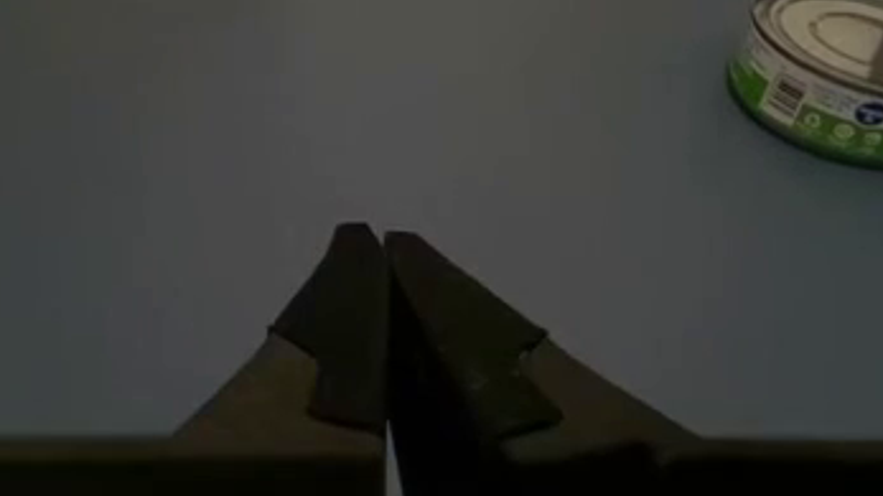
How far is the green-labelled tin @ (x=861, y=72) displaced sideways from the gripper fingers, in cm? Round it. 18 cm right, roughly.
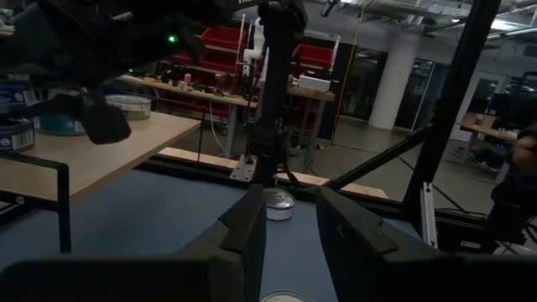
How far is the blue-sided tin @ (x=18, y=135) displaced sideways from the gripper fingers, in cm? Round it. 30 cm left, roughly.
